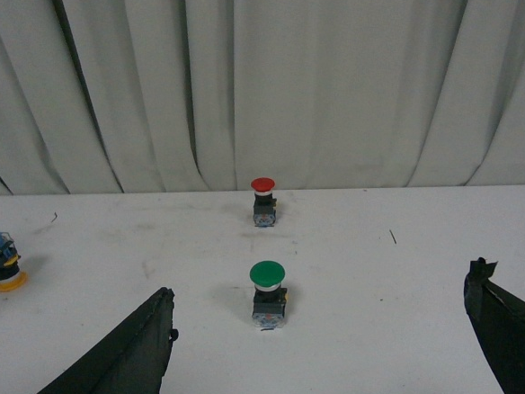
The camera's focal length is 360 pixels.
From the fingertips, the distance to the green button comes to 282 millimetres.
